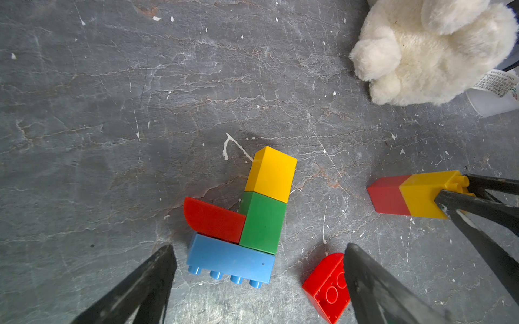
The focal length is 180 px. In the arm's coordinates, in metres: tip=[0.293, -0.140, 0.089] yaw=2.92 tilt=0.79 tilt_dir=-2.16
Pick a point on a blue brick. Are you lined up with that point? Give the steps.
Blue brick: pixel (230, 260)
Going straight down, the gripper lands at: (238, 241)
Offset right in the picture ≈ -0.006 m
Offset up in the picture ≈ -0.012 m
Picture right, in the arm's axes = (cos(yaw), sin(yaw)) = (cos(2.92), sin(2.92)) = (-0.976, 0.220)
Picture up, in the arm's axes = (-sin(yaw), cos(yaw)) = (-0.220, -0.976)
Move = offset right × picture right + offset up × picture up = -0.006 × (-0.976, 0.220) + (-0.012) × (-0.220, -0.976) = (0.008, 0.010) m
Target = tip + move = (0.293, -0.140) + (0.008, 0.010) = (0.301, -0.130) m
Distance to move = √(0.008² + 0.010²) = 0.013 m
Lined up (within 0.02 m)? 0.013 < 0.02, so yes
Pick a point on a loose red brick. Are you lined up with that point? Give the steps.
Loose red brick: pixel (325, 286)
Going straight down, the gripper lands at: (238, 241)
Offset right in the picture ≈ 0.086 m
Offset up in the picture ≈ -0.043 m
Picture right, in the arm's axes = (cos(yaw), sin(yaw)) = (cos(2.92), sin(2.92)) = (-0.976, 0.220)
Picture up, in the arm's axes = (-sin(yaw), cos(yaw)) = (-0.220, -0.976)
Move = offset right × picture right + offset up × picture up = 0.086 × (-0.976, 0.220) + (-0.043) × (-0.220, -0.976) = (-0.074, 0.061) m
Target = tip + move = (0.293, -0.140) + (-0.074, 0.061) = (0.219, -0.079) m
Distance to move = √((-0.074)² + 0.061²) = 0.096 m
Lined up (within 0.02 m)? 0.096 ≥ 0.02, so no
